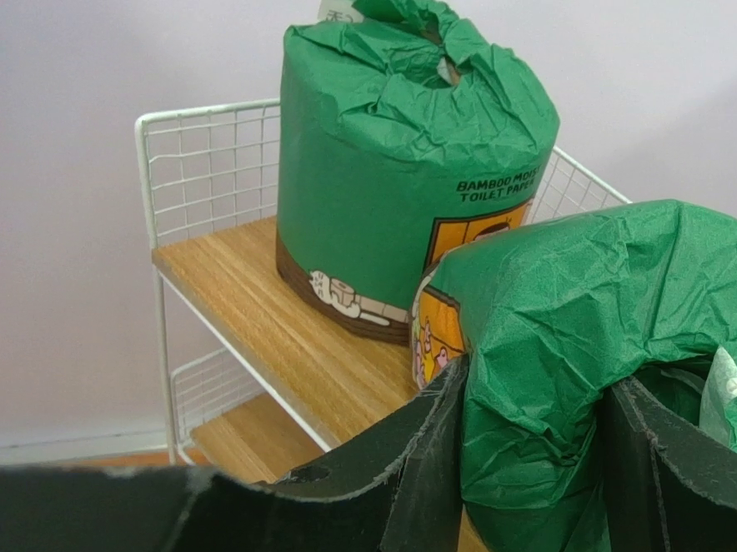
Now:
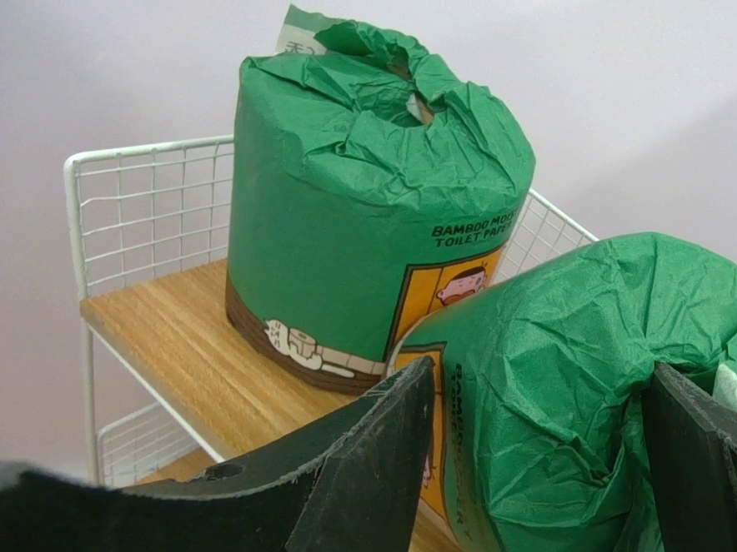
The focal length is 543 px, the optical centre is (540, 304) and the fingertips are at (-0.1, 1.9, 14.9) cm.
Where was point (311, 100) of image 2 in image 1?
[348, 64]
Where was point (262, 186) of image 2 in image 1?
[304, 145]
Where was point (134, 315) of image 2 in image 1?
[197, 263]
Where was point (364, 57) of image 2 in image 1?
[399, 23]
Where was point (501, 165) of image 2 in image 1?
[523, 124]
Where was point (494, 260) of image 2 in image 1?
[519, 216]
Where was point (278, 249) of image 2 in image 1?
[318, 202]
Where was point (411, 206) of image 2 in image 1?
[436, 162]
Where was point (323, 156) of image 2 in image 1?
[357, 116]
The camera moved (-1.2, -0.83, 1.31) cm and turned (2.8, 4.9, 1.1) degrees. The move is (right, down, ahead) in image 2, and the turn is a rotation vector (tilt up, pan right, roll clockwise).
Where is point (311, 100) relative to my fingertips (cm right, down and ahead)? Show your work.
In image 1: (348, 64)
Lens distortion: small
With the camera's turn undone = (348, 64) rotated by (-2.8, -4.9, -1.1) degrees = (294, 92)
Parallax in x = 294 - 311 = -17 px
Pixels from centre = 294 - 540 = -246 px
Depth = (focal length · move right - pixels from centre · move ahead) / parallax = (543 · (-1.2) - (-246) · 1.31) / (-17) = (-651.6 - (-322.26)) / (-17) = -329.34 / (-17) = 19.4 cm
Right of the camera = (x - centre x) · depth / focal length = (311 - 540) · 19.4 / 543 = -8.2 cm
Down from the camera = (y - centre y) · depth / focal length = (100 - 304) · 19.4 / 543 = -7.3 cm
From the fingertips = (right, down, depth) - fingertips = (-8.2, -7.3, 19.4) - (-0.1, 1.9, 14.9) = (-8.1, -9.2, 4.5) cm
Between the fingers? no
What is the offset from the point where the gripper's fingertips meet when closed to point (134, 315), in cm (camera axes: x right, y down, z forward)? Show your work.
In image 1: (197, 263)
Lens distortion: small
With the camera's turn undone = (197, 263) rotated by (-2.8, -4.9, -1.1) degrees = (129, 295)
Parallax in y = 295 - 315 = -20 px
Pixels from centre = 295 - 304 = -9 px
Depth = (focal length · move down - pixels from centre · move ahead) / parallax = (543 · (-0.83) - (-9) · 1.31) / (-20) = (-450.69 - (-11.79)) / (-20) = -438.9 / (-20) = 21.9 cm
Right of the camera ≈ -16.6 cm
Down from the camera ≈ 0.5 cm
From the fingertips = (right, down, depth) - fingertips = (-16.6, 0.5, 21.9) - (-0.1, 1.9, 14.9) = (-16.5, -1.4, 7.0) cm
Between the fingers? no
